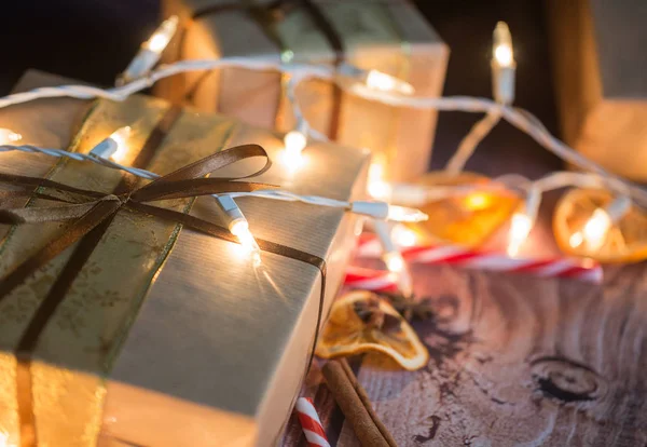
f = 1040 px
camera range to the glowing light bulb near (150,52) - 19.0 inches
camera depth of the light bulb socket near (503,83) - 20.4 inches
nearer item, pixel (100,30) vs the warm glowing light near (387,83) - The warm glowing light near (387,83)
